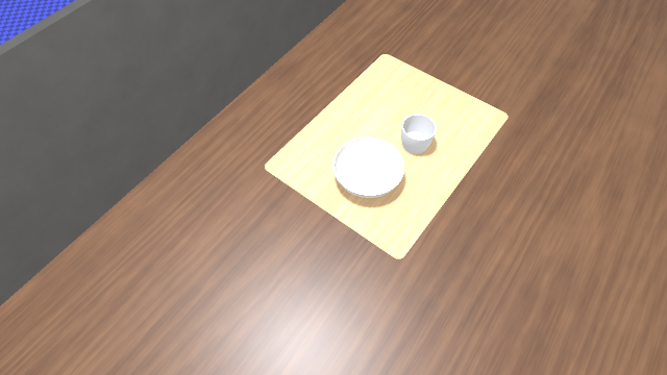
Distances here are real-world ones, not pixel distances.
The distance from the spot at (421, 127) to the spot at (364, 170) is 122 millimetres.
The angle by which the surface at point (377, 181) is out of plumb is 88°.
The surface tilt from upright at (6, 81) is 0°.
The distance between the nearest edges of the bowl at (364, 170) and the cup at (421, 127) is 24 millimetres.
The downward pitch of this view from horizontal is 57°.
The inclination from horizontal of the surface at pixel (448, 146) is 0°.
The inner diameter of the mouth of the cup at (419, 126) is 49 millimetres.
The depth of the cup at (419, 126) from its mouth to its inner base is 35 millimetres.
